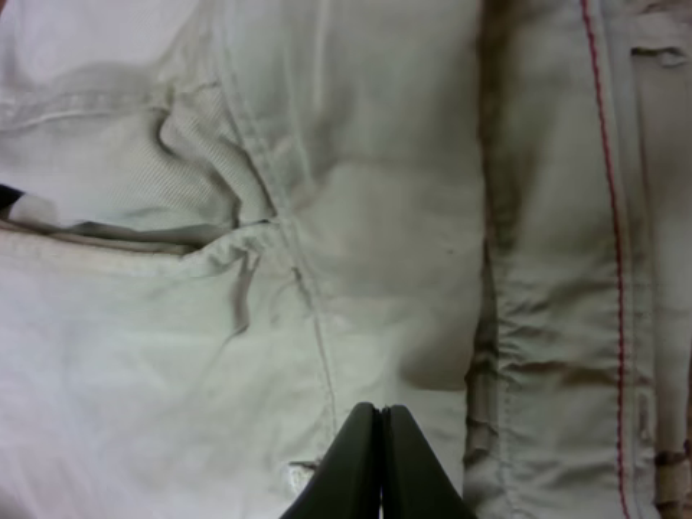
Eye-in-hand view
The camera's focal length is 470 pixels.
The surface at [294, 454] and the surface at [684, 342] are 6 inches apart.
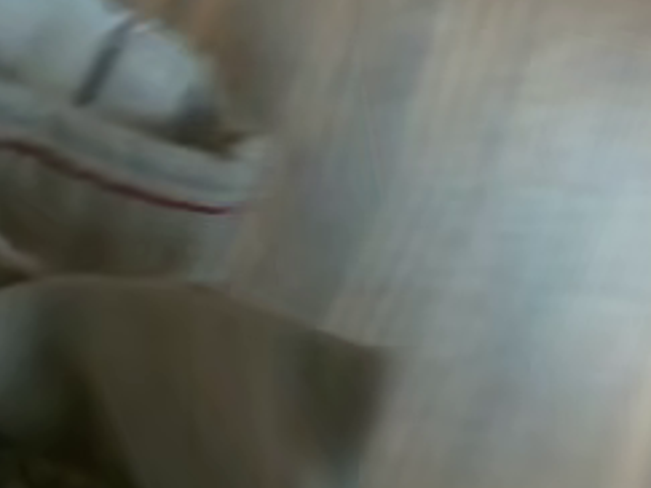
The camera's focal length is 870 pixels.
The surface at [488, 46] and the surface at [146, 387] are 3 inches apart.
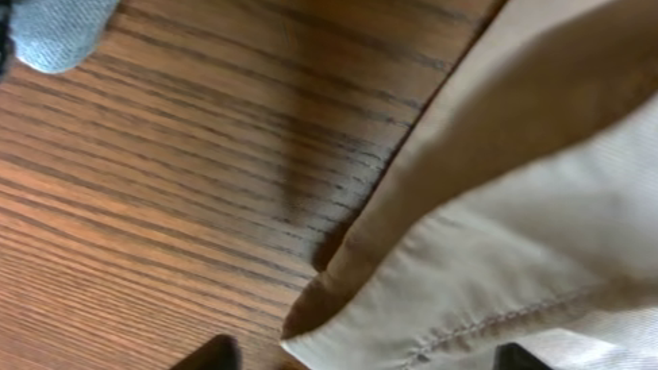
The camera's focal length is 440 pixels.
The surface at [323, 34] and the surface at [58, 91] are 3 inches apart.
